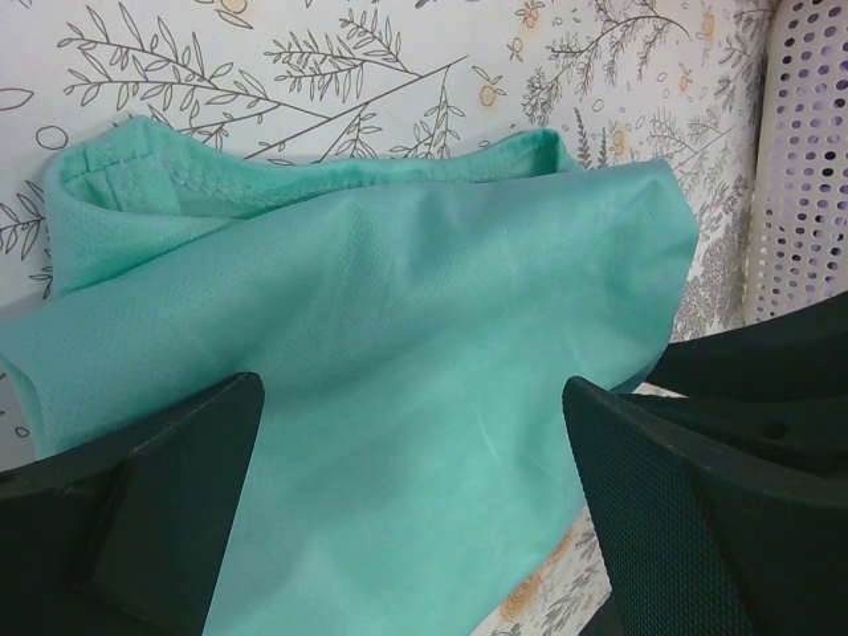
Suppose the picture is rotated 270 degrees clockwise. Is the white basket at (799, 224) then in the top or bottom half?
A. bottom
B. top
B
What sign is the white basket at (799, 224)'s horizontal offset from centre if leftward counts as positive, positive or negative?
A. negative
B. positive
A
